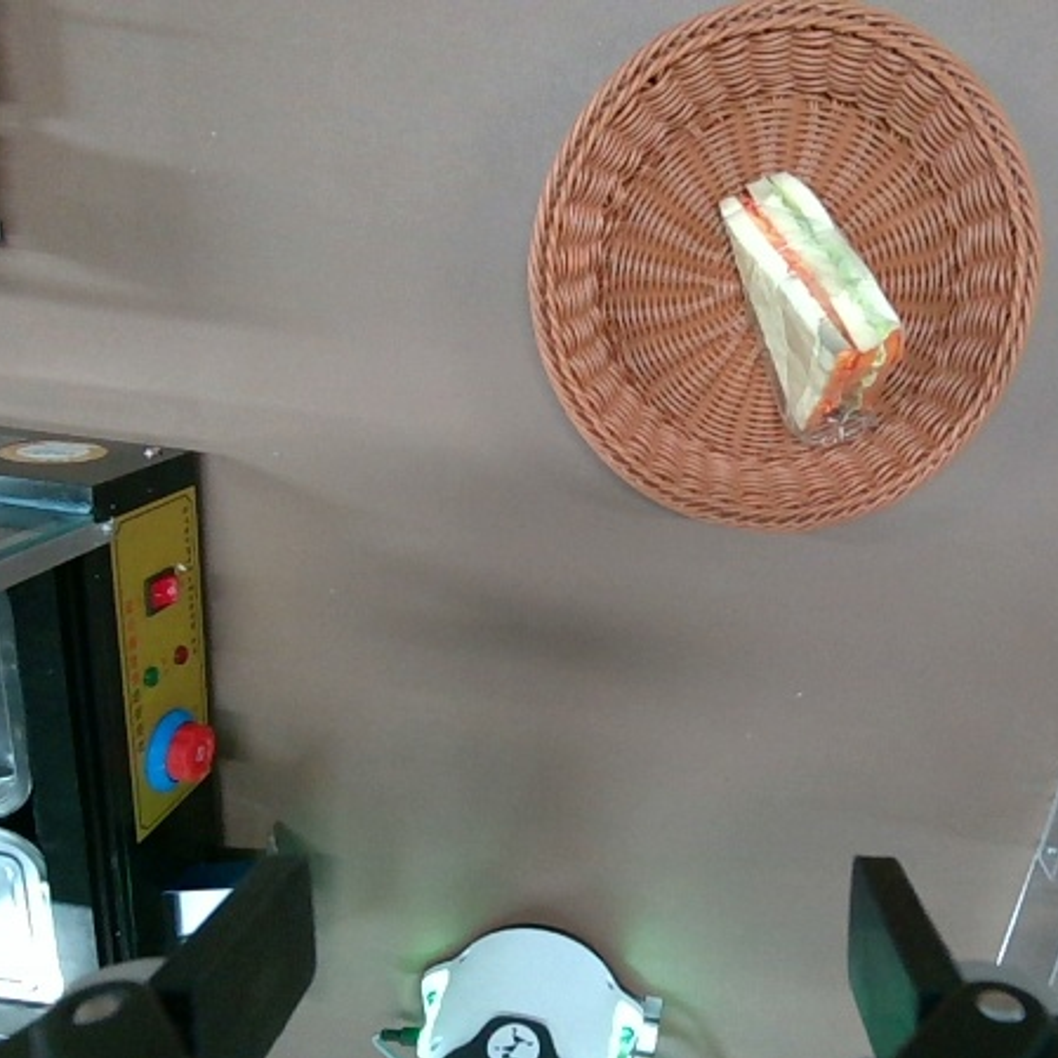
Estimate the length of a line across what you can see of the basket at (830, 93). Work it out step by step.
Physical size ≈ 29.2 cm
Edge pixels: (531, 265), (1037, 265)
Size in the image = 1037 − 531 = 506 px
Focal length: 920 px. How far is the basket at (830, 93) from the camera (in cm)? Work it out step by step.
Distance from the camera = focal length × physical size / size in the image = 920 × 29.2 / 506 = 53.1 cm
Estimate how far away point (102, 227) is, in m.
0.60
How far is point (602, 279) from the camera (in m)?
0.58
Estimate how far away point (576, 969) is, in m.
0.72
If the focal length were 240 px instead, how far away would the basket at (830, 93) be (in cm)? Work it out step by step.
Distance from the camera = focal length × physical size / size in the image = 240 × 29.2 / 506 = 13.8 cm
